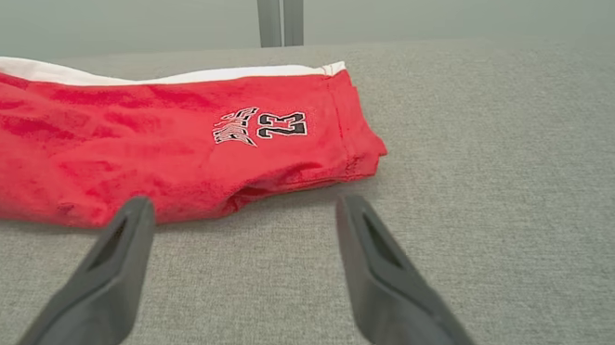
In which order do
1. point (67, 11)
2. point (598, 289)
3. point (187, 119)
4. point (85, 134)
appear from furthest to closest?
point (67, 11) > point (187, 119) > point (85, 134) > point (598, 289)

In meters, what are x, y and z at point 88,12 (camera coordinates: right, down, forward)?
(-0.378, -0.281, 0.745)

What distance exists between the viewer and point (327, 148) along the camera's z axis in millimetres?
276

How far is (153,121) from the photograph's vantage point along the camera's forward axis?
31.3 cm

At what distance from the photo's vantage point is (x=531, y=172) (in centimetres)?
29.8

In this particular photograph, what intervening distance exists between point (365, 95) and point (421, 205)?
0.131 m

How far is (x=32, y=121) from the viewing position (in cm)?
27.1

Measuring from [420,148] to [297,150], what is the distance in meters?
0.087

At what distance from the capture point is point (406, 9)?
0.771 metres

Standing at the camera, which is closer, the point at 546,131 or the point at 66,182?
the point at 66,182

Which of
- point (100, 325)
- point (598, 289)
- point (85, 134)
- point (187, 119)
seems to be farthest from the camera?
point (187, 119)

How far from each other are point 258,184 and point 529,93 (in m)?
0.240

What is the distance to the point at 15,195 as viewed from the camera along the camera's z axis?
0.237 meters

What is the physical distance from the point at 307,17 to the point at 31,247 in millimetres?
631

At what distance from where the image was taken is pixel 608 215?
0.272 metres

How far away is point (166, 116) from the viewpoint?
0.317 meters

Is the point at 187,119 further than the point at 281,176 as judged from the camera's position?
Yes

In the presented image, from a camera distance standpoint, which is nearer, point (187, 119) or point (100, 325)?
point (100, 325)

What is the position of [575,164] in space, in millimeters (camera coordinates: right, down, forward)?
(160, -5, 305)

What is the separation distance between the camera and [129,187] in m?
0.244

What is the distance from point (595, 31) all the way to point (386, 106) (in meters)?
0.613

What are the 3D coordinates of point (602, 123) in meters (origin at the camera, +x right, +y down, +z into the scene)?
(0.198, -0.033, 0.344)

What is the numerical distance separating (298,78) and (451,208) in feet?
0.501
